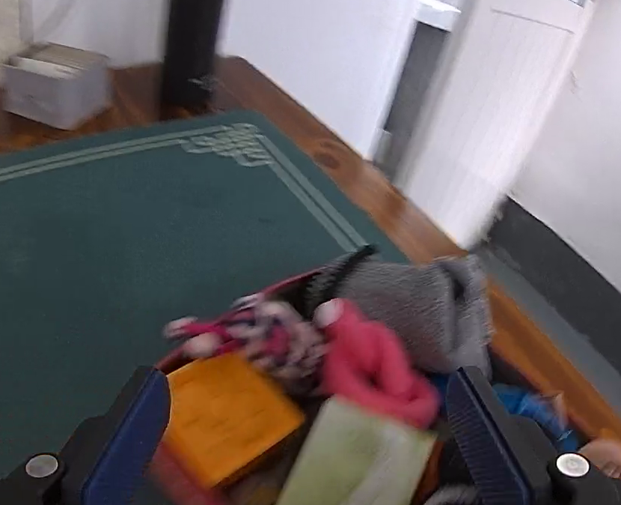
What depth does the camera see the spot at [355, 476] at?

About 15.2 cm from the camera.

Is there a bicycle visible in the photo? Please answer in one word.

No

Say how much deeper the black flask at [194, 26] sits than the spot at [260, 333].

23.3 cm.

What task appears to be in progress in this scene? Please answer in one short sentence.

A gripper appears to be reaching towards a container of assorted items, possibly to pick one up.

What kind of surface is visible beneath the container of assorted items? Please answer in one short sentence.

The surface is a wooden tabletop with a dark green inset bordered by decorative lines.

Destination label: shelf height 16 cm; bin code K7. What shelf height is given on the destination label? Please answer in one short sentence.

The shelf height given on the label is 16 cm.

